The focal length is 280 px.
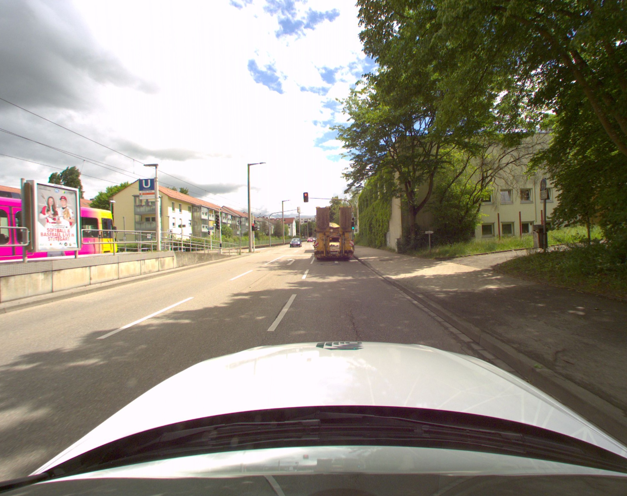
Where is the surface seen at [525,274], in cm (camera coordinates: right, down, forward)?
(621, 76, 776)

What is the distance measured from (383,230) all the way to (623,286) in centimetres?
2165

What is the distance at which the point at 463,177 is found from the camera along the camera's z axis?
19672 millimetres

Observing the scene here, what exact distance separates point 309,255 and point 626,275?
19.9 meters

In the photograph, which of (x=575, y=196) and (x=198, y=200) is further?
(x=198, y=200)

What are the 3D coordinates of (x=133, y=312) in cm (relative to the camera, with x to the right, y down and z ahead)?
(-389, 137, 653)

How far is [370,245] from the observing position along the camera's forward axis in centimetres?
3353

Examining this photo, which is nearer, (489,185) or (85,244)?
(85,244)

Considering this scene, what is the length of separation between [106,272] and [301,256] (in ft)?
46.8

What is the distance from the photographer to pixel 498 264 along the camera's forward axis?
9.41 m

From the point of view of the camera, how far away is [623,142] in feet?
18.6

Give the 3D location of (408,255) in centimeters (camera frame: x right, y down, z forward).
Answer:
(625, 48, 1793)

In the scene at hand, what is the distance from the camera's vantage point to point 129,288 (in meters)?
9.47

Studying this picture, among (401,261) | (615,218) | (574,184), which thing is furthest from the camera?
(401,261)

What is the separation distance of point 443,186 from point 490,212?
498 cm

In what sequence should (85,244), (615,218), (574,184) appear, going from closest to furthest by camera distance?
1. (615,218)
2. (574,184)
3. (85,244)

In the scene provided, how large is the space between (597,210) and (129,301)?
1305 centimetres

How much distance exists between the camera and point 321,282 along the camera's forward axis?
32.3ft

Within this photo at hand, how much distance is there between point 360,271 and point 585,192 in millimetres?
8171

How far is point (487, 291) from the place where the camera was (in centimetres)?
635

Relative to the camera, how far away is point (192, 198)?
216ft

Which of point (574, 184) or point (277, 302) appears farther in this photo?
point (574, 184)

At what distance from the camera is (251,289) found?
28.7 ft
